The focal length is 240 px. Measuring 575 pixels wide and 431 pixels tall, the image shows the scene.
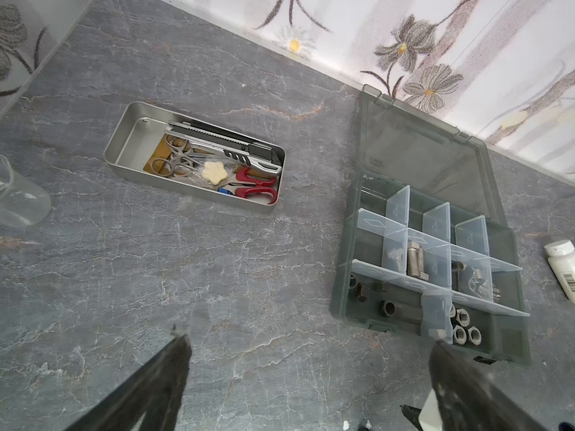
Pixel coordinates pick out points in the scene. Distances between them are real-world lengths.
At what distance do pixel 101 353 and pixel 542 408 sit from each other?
1.974ft

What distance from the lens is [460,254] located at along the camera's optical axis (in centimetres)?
34.8

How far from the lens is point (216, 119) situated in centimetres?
35.4

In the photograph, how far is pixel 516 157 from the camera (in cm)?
51.3

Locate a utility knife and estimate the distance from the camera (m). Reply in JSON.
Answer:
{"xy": [224, 149], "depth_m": 0.319}

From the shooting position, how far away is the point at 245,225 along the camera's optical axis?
31.9 cm

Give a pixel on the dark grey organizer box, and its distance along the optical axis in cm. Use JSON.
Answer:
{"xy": [339, 295], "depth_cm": 28.6}

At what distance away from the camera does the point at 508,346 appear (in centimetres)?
33.1

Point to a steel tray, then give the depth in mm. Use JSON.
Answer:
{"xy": [136, 142], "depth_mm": 315}

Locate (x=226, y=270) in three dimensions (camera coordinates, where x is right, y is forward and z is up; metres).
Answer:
(-0.071, 0.298, -0.062)

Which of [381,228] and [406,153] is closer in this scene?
[381,228]

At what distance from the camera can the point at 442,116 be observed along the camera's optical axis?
51.3 centimetres

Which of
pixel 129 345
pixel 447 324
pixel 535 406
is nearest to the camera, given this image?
pixel 129 345

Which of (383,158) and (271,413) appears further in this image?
(383,158)

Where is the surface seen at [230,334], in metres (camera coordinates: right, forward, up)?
(-0.062, 0.280, -0.126)

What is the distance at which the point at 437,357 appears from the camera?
82mm

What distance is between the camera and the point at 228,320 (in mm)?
283

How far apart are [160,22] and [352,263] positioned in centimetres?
43.5

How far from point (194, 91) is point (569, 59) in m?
0.61

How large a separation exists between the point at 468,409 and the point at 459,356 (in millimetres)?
13
